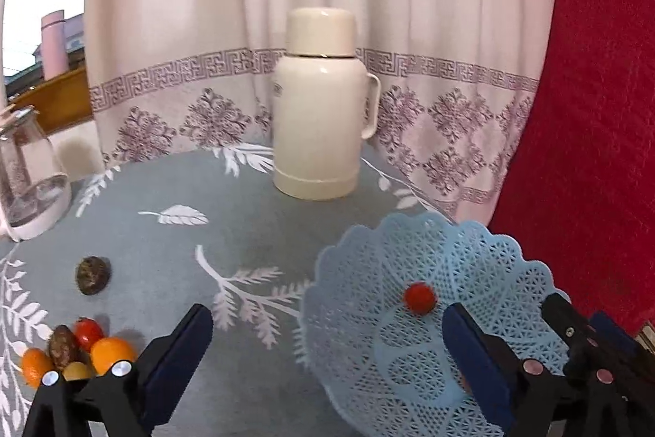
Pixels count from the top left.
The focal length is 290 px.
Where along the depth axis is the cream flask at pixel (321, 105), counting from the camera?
32.2 centimeters
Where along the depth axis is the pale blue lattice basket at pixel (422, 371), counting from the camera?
19.2 centimeters
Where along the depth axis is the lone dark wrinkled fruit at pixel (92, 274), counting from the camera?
22.5 centimeters
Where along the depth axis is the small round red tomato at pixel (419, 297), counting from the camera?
23.3 centimeters
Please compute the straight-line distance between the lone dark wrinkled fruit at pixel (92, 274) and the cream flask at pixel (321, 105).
31.6 centimeters
